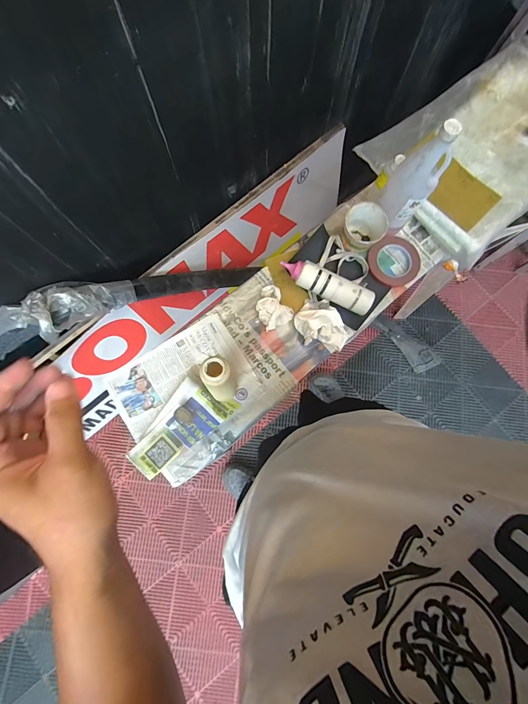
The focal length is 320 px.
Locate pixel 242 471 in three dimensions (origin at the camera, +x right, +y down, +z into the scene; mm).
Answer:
(-87, 482, 1272)

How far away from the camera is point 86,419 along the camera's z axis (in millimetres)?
1237

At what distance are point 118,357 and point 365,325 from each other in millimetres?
836

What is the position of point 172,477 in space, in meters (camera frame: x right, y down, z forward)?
(-0.188, 0.257, 0.647)

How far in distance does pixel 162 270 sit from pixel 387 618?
0.963 metres

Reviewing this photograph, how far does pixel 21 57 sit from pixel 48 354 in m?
0.684

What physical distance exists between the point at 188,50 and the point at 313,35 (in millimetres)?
352

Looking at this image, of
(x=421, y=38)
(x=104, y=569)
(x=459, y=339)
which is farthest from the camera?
(x=459, y=339)

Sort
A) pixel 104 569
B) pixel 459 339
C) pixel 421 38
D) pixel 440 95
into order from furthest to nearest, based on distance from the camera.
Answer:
pixel 459 339 > pixel 421 38 > pixel 440 95 > pixel 104 569

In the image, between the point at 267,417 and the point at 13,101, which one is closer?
the point at 13,101

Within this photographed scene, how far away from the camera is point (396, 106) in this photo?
119.2 centimetres

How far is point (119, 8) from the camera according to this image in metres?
0.476

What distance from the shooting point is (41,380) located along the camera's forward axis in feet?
0.833

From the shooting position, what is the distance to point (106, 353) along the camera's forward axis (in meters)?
1.053

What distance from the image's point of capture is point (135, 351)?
113.1cm

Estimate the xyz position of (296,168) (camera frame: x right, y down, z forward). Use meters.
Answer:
(0.109, -0.618, 1.060)

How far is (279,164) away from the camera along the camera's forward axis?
1.025 m

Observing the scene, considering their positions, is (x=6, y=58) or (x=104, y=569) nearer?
(x=104, y=569)

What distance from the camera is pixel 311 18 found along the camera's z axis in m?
0.706

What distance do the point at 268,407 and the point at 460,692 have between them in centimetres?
53.7

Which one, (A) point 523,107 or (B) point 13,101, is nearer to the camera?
(B) point 13,101

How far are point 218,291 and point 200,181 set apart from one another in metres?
0.400

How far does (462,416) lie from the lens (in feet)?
4.559
